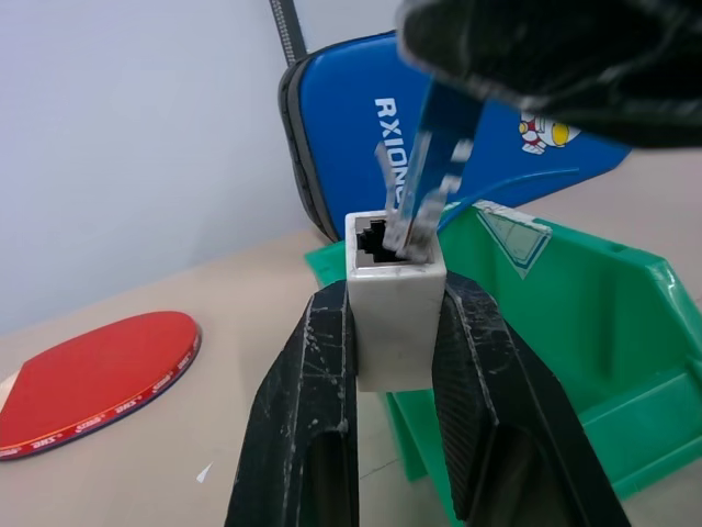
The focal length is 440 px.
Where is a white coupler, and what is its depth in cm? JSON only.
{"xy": [394, 303], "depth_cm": 7.9}
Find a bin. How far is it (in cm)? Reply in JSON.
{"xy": [613, 328], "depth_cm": 19.1}
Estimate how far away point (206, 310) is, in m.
0.45
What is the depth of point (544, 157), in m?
0.45
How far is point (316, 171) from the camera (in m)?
0.39
